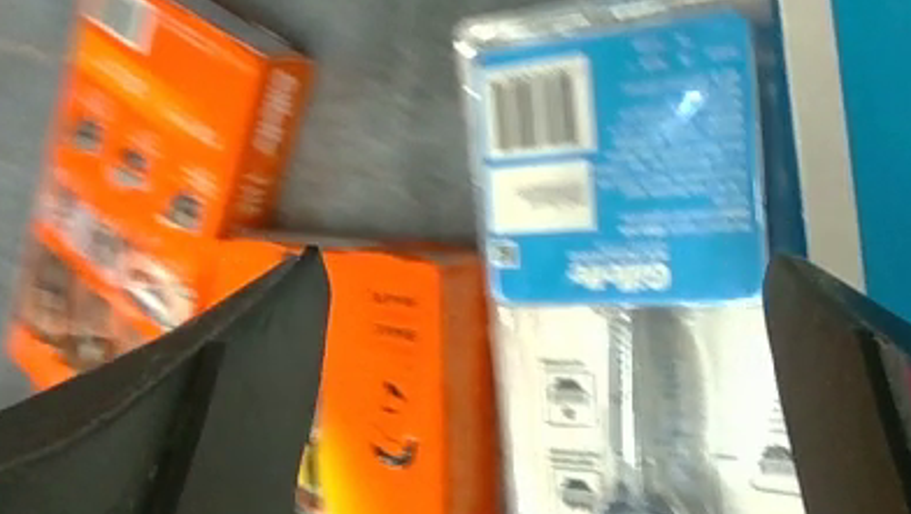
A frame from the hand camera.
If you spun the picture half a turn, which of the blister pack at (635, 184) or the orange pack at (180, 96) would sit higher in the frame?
the blister pack
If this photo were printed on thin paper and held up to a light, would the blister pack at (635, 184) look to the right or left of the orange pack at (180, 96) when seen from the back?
left
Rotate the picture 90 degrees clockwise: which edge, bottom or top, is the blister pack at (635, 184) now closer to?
bottom
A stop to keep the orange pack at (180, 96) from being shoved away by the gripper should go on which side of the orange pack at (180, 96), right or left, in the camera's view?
left
